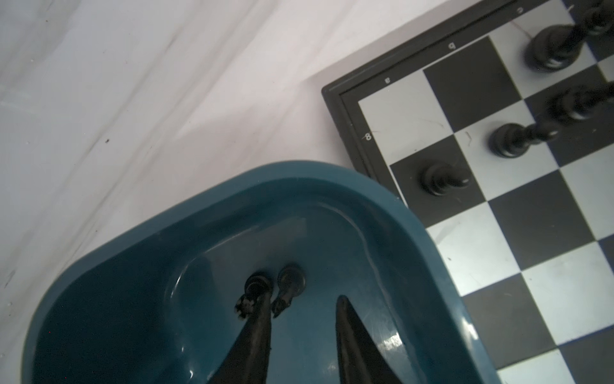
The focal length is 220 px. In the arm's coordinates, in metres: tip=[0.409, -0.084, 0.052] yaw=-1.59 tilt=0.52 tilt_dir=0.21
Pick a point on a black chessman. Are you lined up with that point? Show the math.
Black chessman: at (553, 50)
Where the gripper would land: (310, 278)
Error right in the image ≈ 0.114 m
Error up in the image ≈ 0.109 m
Image right, in the arm's axes = (cos(yaw), sin(yaw)) = (cos(-1.59), sin(-1.59)) = (-0.019, -1.000)
Image up, in the arm's axes = (-sin(yaw), cos(yaw)) = (1.000, -0.019)
Move = error right × image right + error up × image up = 0.114 × (-0.019, -1.000) + 0.109 × (1.000, -0.019) = (0.107, -0.116) m
Target = tip + move = (0.409, -0.084) + (0.107, -0.116) = (0.516, -0.200) m
Distance to move = √(0.107² + (-0.116)²) = 0.158 m
Lined up (within 0.02 m)? 0.158 ≥ 0.02, so no
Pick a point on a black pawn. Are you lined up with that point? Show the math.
Black pawn: at (442, 178)
Where the gripper would land: (310, 278)
Error right in the image ≈ 0.064 m
Error up in the image ≈ 0.055 m
Image right, in the arm's axes = (cos(yaw), sin(yaw)) = (cos(-1.59), sin(-1.59)) = (-0.019, -1.000)
Image up, in the arm's axes = (-sin(yaw), cos(yaw)) = (1.000, -0.019)
Move = error right × image right + error up × image up = 0.064 × (-0.019, -1.000) + 0.055 × (1.000, -0.019) = (0.054, -0.065) m
Target = tip + move = (0.409, -0.084) + (0.054, -0.065) = (0.463, -0.149) m
Distance to move = √(0.054² + (-0.065)²) = 0.085 m
Lined up (within 0.02 m)? 0.085 ≥ 0.02, so no
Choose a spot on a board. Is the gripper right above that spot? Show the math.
Board: at (521, 232)
Where the gripper would land: (310, 278)
Error right in the image ≈ 0.105 m
Error up in the image ≈ 0.031 m
Image right, in the arm's axes = (cos(yaw), sin(yaw)) = (cos(-1.59), sin(-1.59)) = (-0.019, -1.000)
Image up, in the arm's axes = (-sin(yaw), cos(yaw)) = (1.000, -0.019)
Move = error right × image right + error up × image up = 0.105 × (-0.019, -1.000) + 0.031 × (1.000, -0.019) = (0.029, -0.106) m
Target = tip + move = (0.409, -0.084) + (0.029, -0.106) = (0.438, -0.190) m
Distance to move = √(0.029² + (-0.106)²) = 0.110 m
Lined up (within 0.02 m)? 0.110 ≥ 0.02, so no
